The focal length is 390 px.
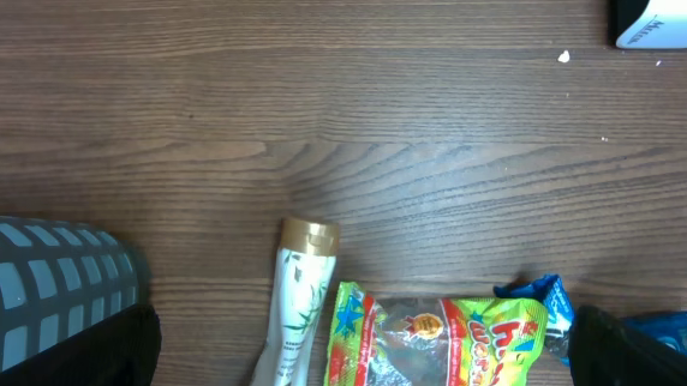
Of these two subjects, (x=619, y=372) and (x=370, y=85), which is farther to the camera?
(x=370, y=85)

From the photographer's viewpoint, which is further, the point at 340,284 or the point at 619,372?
the point at 340,284

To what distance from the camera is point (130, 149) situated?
362mm

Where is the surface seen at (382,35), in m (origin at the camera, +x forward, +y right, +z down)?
(0.360, 0.037, -0.147)

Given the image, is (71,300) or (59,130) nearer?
(71,300)

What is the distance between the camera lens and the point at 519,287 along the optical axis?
345 millimetres

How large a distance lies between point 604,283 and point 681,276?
0.072 meters

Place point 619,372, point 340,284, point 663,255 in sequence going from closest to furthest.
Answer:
1. point 619,372
2. point 340,284
3. point 663,255

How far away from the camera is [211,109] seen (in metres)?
0.361

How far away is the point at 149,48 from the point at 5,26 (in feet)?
0.444

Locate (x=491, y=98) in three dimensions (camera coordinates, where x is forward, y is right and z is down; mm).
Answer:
(354, 137, -87)

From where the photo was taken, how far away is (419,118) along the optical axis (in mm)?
355

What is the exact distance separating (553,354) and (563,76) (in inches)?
10.00

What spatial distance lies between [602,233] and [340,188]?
9.55 inches

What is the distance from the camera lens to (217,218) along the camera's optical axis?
35.6cm

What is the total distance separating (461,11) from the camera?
1.176ft

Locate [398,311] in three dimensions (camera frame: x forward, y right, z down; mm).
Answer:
(319, 45, 97)

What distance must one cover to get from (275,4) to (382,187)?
0.199m

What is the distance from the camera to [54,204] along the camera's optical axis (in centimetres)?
36.1

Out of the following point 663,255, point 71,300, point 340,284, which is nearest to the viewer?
point 71,300

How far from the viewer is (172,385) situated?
35.0 centimetres

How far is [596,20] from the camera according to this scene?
1.161ft

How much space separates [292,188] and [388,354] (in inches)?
6.38
